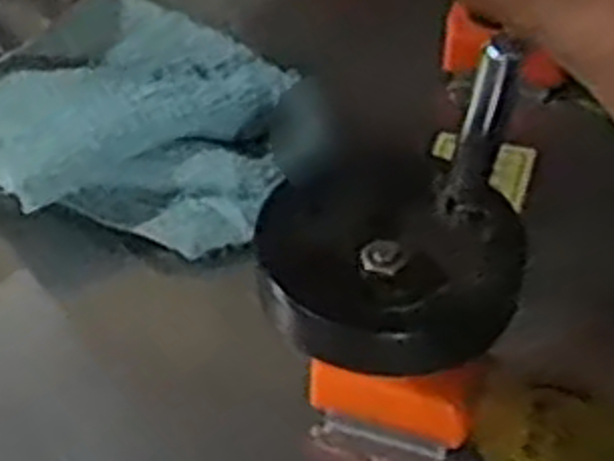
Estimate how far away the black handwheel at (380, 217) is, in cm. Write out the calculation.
Endpoints: (485, 52), (483, 355)
Physical size ≈ 10.7 cm
Size in pixels = √((485 - 483)² + (355 - 52)²) = 303 px
Focal length ≈ 1150 px
Distance = focal length × physical size / size in pixels = 1150 × 10.7 / 303 = 40.6 cm
